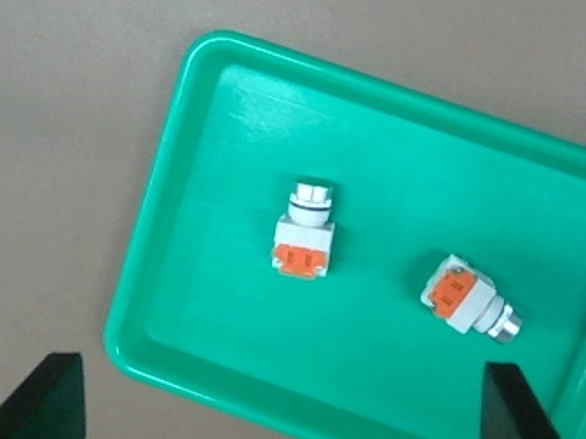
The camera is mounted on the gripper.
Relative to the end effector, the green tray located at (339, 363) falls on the right.
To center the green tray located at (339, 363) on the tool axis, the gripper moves 1.9 centimeters right and 12.1 centimeters down.
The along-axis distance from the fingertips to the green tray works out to 30.9 centimeters.
